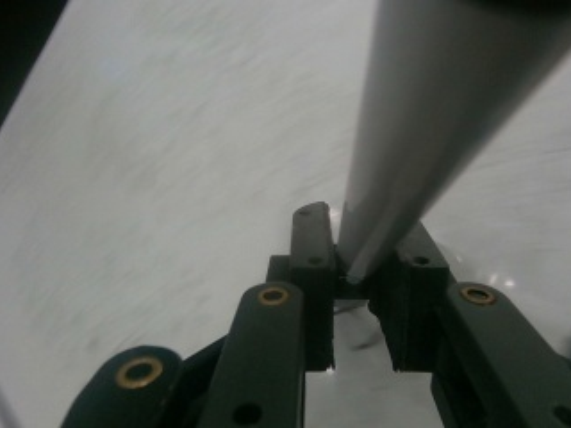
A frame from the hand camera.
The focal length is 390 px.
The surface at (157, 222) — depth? It's about 18 cm away.
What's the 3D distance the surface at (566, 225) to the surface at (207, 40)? Roughly 18 cm in a straight line.
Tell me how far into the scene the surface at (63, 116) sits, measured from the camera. About 27 cm from the camera.
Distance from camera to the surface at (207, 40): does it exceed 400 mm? No.
